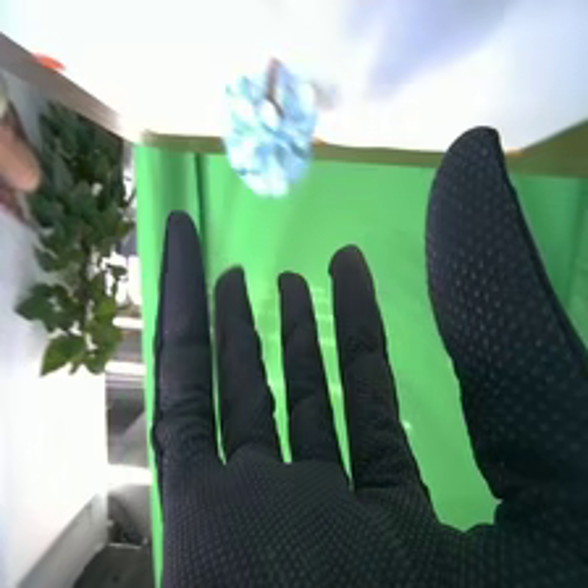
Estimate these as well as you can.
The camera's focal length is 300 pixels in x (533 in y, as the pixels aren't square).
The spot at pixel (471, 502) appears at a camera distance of 111.1 cm.
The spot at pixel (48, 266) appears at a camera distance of 223.6 cm.
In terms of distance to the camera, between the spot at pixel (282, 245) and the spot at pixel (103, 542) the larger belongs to the spot at pixel (103, 542).
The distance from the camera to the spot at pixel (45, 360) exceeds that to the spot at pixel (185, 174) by 115.9 cm.
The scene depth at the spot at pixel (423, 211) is 108.9 cm.
